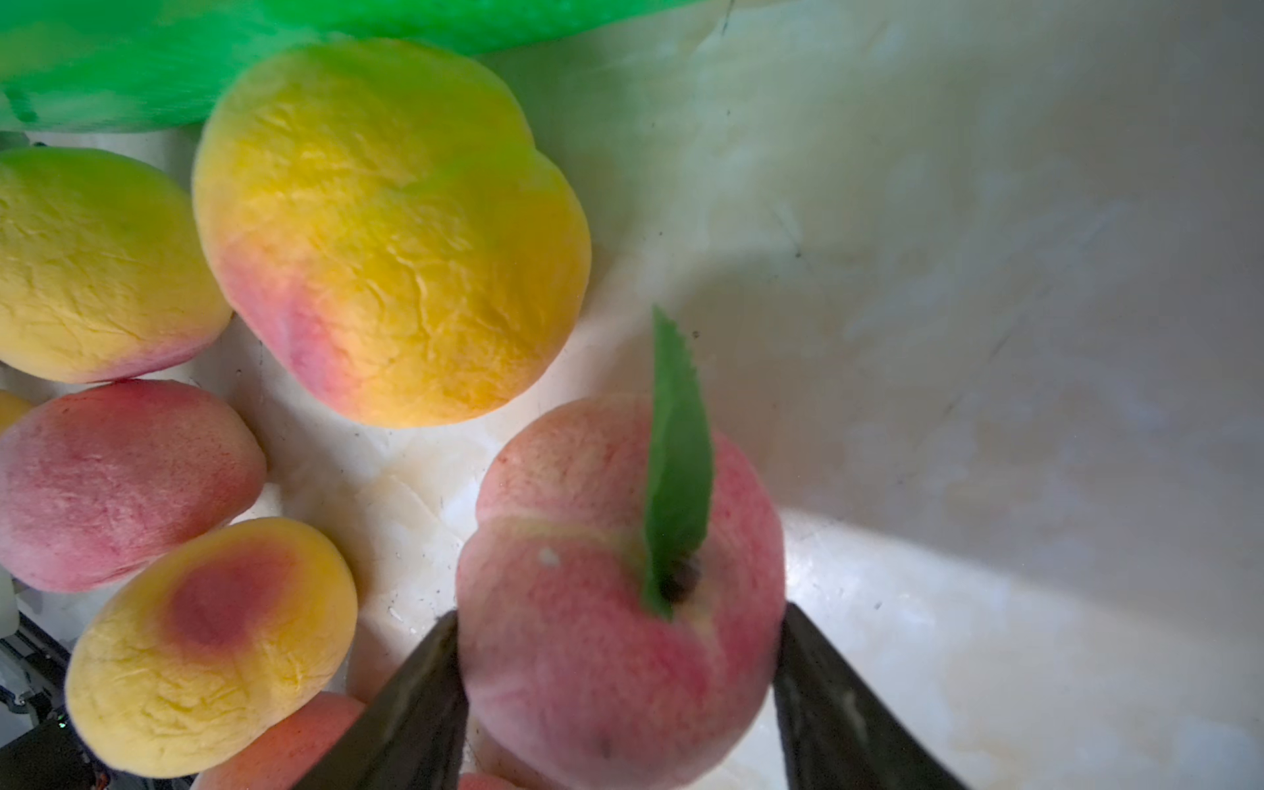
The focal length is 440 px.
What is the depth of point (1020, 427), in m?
0.098
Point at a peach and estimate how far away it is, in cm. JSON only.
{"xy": [616, 695], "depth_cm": 7.0}
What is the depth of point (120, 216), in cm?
14.1
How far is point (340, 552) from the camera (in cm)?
20.1
